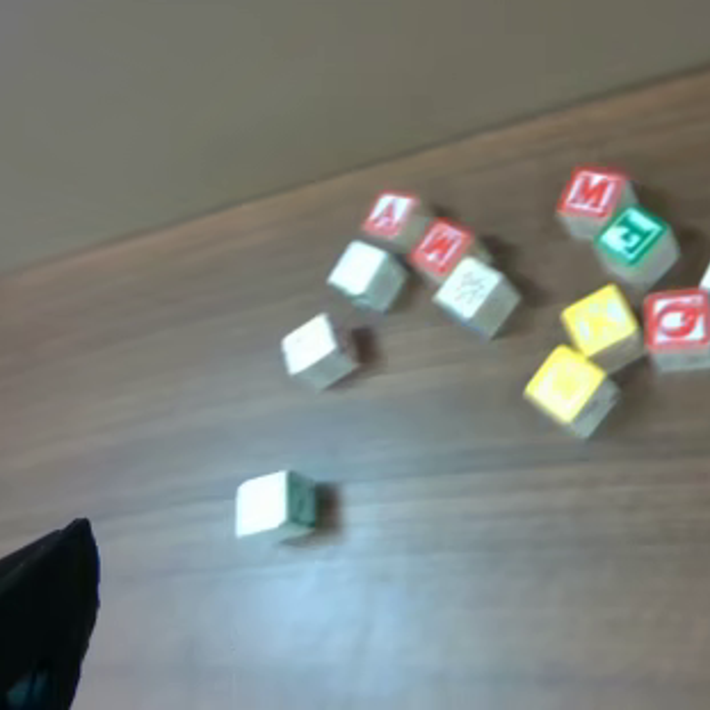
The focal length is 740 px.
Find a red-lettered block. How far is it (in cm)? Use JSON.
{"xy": [681, 336], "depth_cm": 34.8}
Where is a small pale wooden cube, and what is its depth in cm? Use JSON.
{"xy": [478, 297], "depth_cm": 40.6}
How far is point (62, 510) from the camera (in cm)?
52.2
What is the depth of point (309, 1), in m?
0.41
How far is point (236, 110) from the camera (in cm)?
48.9
